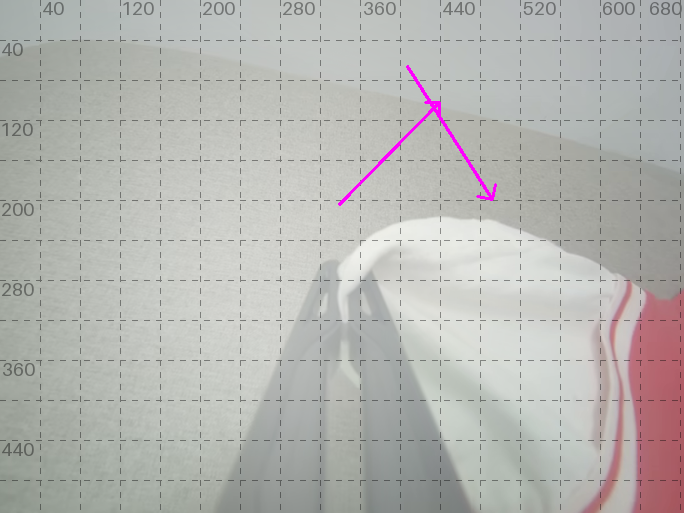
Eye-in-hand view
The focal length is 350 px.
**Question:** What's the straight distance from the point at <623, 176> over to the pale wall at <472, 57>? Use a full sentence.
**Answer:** The distance from the point at <623, 176> to the pale wall at <472, 57> is 28.6cm.

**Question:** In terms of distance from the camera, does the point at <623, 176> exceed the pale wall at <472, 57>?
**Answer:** no

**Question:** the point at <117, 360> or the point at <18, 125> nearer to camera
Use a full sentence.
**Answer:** Of the point at <18, 125> and the point at <117, 360>, the one nearer the lens is the point at <117, 360>.

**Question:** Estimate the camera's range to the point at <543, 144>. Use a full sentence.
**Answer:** In camera coordinates, the point at <543, 144> has a depth of 36.6cm.

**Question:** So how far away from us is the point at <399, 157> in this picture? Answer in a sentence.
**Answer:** The camera's distance to the point at <399, 157> comes out to 28.4cm.

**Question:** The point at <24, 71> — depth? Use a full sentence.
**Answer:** Looking through the camera, the point at <24, 71> is about 29.9cm away.

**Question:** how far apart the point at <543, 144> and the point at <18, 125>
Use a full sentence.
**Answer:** The distance from the point at <543, 144> to the point at <18, 125> is 46.8cm.

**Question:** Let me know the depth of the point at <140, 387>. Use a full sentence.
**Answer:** Relative to the camera, the point at <140, 387> sits at a depth of 14.6cm.

